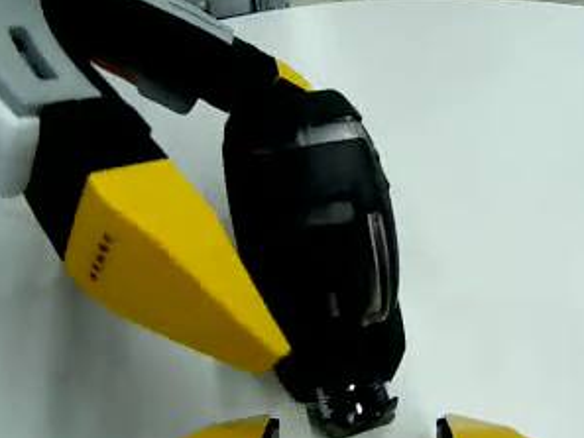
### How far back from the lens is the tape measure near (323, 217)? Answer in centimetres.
10.0 centimetres or so.

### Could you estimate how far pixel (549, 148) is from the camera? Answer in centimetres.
About 22.2 centimetres from the camera.

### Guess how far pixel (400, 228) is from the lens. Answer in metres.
Roughly 0.189 metres from the viewpoint.

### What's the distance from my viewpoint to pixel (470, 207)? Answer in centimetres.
I'd estimate 19.4 centimetres.

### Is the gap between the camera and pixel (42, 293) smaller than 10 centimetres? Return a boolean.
False

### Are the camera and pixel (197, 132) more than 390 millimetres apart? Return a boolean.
False

